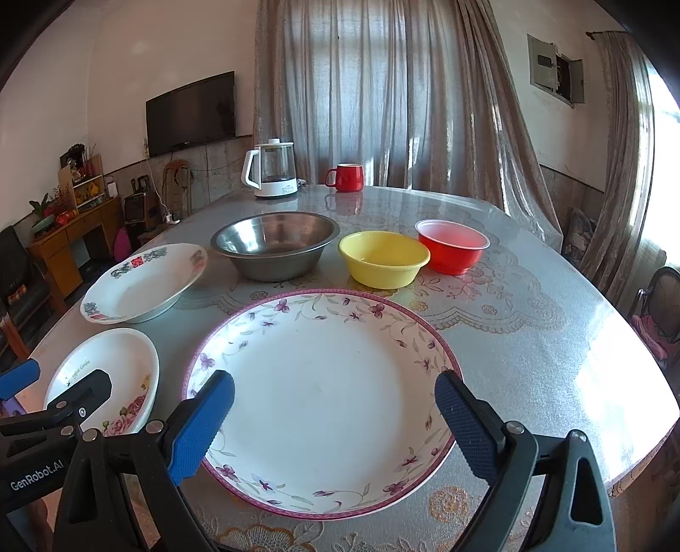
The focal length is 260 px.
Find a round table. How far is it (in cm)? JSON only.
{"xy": [531, 339], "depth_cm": 23.1}
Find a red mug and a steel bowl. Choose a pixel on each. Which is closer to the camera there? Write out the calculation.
Red mug: pixel (348, 176), depth: about 73.3 cm
Steel bowl: pixel (274, 244), depth: about 37.9 cm
Depths: 37.9 < 73.3
Closer: steel bowl
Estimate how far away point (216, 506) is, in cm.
11.0
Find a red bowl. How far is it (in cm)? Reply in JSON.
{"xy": [452, 246], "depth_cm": 30.4}
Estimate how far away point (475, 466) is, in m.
0.06
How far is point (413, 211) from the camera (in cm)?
61.1
